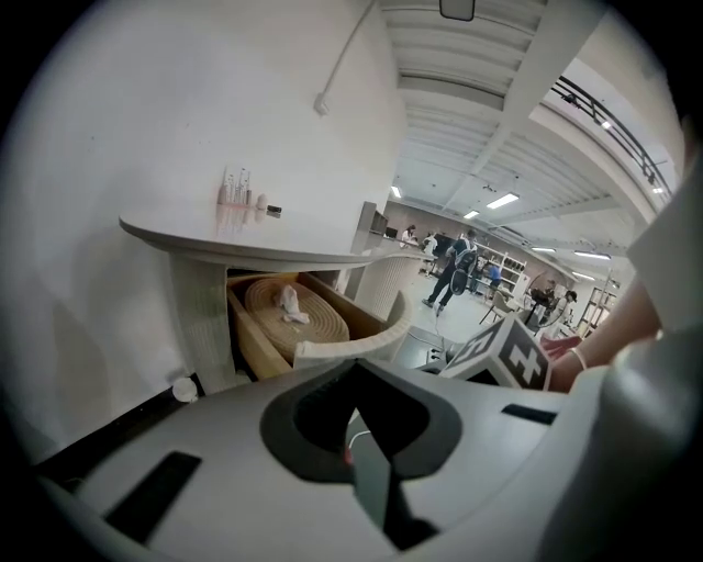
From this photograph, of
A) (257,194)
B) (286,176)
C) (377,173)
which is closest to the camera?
(257,194)

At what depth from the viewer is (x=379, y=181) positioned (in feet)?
5.55

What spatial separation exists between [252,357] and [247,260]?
17.1 cm

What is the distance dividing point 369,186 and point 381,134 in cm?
52.4

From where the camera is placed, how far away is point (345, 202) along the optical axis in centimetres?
118.7

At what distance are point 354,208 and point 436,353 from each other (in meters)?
1.40

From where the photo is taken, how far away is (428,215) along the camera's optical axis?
14.076 feet

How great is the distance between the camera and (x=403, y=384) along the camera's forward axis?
0.07 meters

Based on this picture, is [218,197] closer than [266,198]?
Yes

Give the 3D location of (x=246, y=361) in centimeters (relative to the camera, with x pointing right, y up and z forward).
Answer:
(-17.5, -13.6, 23.2)

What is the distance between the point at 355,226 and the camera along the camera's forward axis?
61.24 inches

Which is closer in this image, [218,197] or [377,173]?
[218,197]

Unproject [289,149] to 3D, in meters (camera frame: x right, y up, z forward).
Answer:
(-0.261, 0.545, 0.563)

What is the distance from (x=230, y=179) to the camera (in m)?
0.41

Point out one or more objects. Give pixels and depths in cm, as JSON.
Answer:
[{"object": "small white scrap", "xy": [291, 305], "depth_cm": 26.9}]

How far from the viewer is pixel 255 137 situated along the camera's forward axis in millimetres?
415

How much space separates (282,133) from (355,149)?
0.68 metres

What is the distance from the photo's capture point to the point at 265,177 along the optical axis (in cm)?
53.2
